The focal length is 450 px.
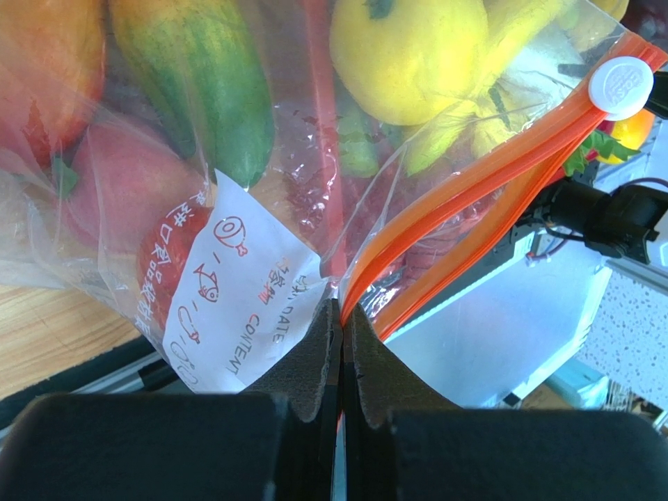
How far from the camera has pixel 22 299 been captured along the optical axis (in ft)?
0.911

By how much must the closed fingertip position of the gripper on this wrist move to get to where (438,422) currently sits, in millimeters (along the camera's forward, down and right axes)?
(-117, -8, 4)

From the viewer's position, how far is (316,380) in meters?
0.082

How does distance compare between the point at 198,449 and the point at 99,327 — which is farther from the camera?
the point at 99,327

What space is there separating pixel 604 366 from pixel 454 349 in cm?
241.4

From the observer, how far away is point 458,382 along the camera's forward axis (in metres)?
0.731

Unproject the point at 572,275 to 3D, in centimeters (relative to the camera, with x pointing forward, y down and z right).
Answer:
(82.2, 4.6, 44.2)

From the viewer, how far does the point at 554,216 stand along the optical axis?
0.605 m

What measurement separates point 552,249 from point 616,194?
0.167m

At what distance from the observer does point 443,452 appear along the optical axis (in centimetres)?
3.0

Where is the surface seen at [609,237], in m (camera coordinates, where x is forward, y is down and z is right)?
(0.537, -0.016, 0.335)

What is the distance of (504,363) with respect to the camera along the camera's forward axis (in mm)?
816

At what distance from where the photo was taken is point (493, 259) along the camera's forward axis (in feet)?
1.973

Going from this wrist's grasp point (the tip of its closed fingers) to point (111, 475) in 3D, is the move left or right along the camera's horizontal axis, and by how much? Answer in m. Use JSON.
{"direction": "left", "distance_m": 0.018}

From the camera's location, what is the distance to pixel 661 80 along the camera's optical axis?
24.5 centimetres

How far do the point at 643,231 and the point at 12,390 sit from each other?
0.614 meters

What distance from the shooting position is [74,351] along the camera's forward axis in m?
0.313

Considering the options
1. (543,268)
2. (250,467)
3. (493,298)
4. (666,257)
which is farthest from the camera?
(543,268)

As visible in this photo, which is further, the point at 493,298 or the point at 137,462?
the point at 493,298

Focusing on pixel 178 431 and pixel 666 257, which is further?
pixel 666 257

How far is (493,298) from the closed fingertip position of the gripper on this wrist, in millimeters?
572

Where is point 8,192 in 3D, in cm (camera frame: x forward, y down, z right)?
(23.5, -3.0, -16.8)

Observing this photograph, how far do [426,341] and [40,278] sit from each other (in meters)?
0.459

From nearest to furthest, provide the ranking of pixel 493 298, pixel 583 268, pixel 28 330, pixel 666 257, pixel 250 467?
1. pixel 250 467
2. pixel 28 330
3. pixel 666 257
4. pixel 493 298
5. pixel 583 268

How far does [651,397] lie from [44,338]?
9.669 feet

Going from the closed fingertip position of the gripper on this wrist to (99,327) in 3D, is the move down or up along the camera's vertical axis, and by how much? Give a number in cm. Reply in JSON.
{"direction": "down", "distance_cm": 3.3}
